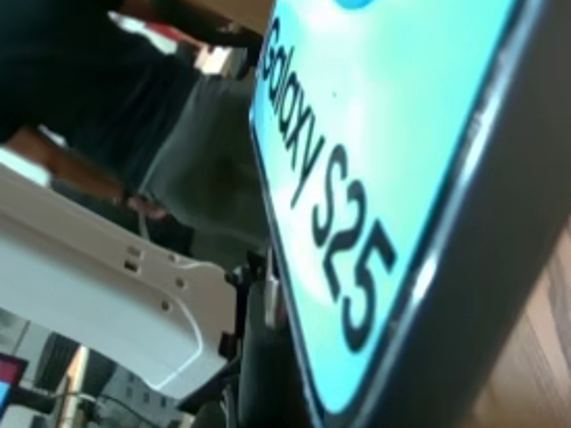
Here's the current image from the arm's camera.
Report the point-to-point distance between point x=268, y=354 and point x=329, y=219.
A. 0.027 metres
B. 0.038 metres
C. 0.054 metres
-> B. 0.038 metres
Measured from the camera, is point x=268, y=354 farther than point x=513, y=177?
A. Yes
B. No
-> A. Yes
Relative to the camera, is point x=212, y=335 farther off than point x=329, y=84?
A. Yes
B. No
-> A. Yes
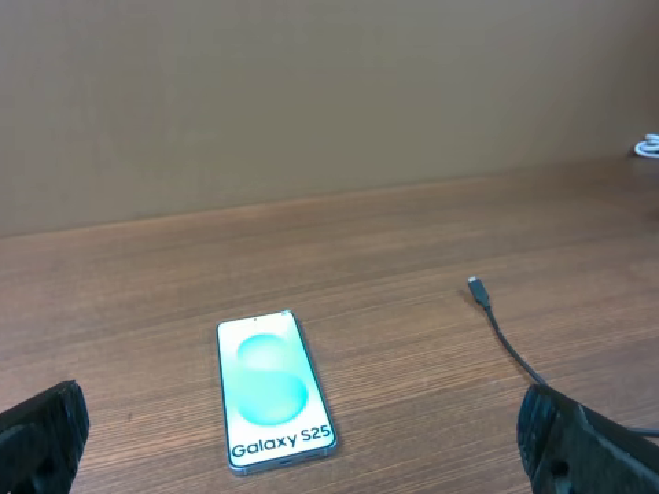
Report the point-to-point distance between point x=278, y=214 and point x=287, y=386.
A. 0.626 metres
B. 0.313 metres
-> B. 0.313 metres
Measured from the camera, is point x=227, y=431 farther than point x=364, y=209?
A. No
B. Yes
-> A. No
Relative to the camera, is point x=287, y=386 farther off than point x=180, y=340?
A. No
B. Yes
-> A. No
